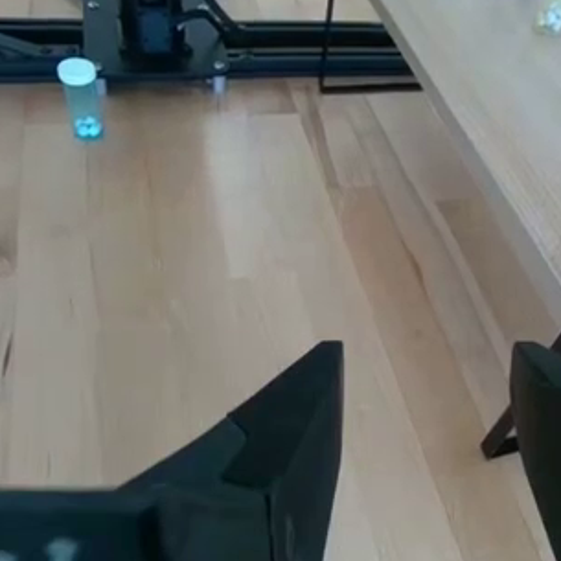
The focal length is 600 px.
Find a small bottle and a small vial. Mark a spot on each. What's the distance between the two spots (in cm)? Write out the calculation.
Small bottle: pixel (552, 19), depth ≈ 45.7 cm
Small vial: pixel (74, 68), depth ≈ 45.9 cm
Offset across the image ≈ 37.4 cm
Depth offset = 45.9 - 45.7 = 0.2 cm
Distance = sqrt(offset across the image^2 + depth offset^2) = sqrt(37.4^2 + 0.2^2) = 37.4 cm
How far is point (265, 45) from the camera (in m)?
0.622
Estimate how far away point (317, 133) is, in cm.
56.3
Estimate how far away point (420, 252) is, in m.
0.490
